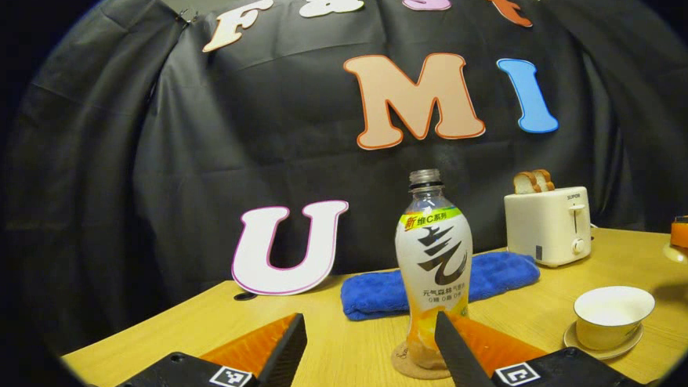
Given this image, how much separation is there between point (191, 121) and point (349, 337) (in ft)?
2.808

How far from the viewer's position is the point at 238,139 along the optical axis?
744 millimetres

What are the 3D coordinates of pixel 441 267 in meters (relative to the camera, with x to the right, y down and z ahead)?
(0.069, 0.061, 0.163)

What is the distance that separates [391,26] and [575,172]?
2.879 feet

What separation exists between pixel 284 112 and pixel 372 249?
0.541m

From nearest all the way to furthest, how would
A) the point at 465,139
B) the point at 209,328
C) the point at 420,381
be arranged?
1. the point at 420,381
2. the point at 209,328
3. the point at 465,139

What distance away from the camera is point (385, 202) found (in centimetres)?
69.8

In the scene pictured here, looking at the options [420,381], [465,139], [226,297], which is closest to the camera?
[420,381]

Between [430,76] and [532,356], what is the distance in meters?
0.823

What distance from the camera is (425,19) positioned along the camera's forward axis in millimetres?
703

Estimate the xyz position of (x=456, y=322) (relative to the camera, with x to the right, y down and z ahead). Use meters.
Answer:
(0.062, 0.084, 0.115)

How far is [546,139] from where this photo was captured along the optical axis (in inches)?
24.69

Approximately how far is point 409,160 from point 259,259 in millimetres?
506

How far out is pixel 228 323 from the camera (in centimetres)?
33.5

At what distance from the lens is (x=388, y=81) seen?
0.692 meters

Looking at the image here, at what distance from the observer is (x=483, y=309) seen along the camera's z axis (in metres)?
0.261

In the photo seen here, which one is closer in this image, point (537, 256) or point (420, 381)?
point (420, 381)

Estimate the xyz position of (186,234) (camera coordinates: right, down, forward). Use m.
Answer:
(-0.500, 0.136, 0.667)

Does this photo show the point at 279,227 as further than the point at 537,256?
Yes

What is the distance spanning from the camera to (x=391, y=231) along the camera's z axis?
2.261 ft

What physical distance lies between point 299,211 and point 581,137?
3.321 feet

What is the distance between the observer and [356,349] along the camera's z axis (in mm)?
236

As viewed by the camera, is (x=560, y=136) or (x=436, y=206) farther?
(x=560, y=136)
